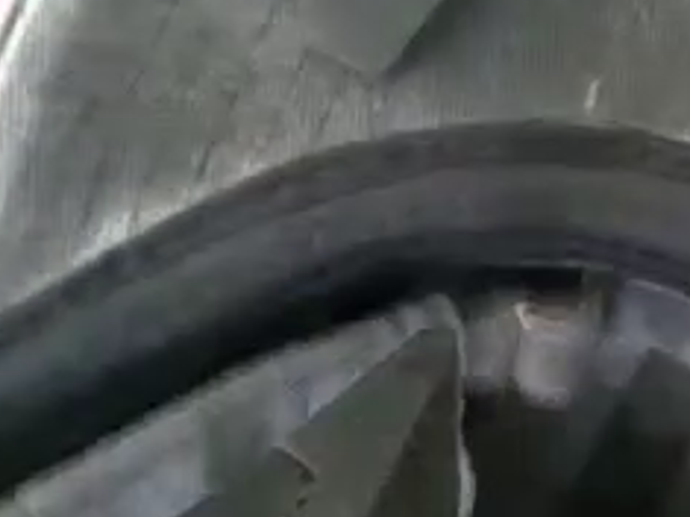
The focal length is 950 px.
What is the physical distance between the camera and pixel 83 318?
0.12 m

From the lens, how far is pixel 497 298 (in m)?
0.12

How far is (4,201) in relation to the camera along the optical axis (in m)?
0.13

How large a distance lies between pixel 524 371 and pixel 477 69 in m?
0.04

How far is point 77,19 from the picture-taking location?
0.12 m

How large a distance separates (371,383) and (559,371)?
0.120ft

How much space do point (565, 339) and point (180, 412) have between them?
50 mm

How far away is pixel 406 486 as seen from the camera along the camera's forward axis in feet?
0.25

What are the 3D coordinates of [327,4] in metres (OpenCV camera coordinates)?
(-0.002, -0.029, 0.108)

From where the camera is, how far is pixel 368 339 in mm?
124

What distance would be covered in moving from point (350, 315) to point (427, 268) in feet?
0.04

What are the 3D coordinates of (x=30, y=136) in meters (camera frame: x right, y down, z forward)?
(-0.038, -0.015, 0.126)

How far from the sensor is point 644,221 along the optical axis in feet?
0.36

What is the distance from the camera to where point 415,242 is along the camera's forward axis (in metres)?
0.12

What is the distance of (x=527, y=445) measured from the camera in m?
0.12

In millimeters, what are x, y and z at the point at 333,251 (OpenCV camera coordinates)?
(-1, -1, 118)

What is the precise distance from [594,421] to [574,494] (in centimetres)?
1.0
